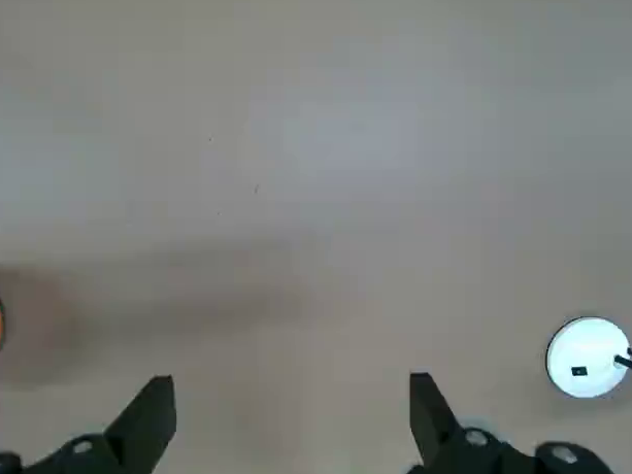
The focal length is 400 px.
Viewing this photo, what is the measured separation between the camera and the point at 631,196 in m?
0.626

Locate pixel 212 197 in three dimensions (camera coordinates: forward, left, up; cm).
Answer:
(60.1, 15.5, 6.0)

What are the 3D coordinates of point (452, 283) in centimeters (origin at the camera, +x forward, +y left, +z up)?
(63.4, -21.7, -7.5)

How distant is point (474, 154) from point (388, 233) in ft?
0.589

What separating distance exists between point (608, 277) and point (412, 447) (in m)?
0.427

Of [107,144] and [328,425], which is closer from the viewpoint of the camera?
[107,144]

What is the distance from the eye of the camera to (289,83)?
1.916 feet

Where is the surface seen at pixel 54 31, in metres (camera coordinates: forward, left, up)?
(0.561, 0.370, 0.291)

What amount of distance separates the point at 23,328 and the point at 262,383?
38.0 cm

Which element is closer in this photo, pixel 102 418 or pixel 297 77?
pixel 297 77

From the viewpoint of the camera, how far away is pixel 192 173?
1.952 ft

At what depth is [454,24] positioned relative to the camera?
1.909 ft

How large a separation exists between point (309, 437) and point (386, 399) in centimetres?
14.2

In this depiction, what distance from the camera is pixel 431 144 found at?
604 millimetres

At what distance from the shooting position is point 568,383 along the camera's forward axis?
66.0 centimetres

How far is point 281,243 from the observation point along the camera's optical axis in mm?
615

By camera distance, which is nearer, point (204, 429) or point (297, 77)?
point (297, 77)

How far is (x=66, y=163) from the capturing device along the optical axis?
585mm

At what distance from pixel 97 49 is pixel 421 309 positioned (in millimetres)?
620

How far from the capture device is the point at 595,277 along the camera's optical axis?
2.101 feet

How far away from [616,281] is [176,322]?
0.709m
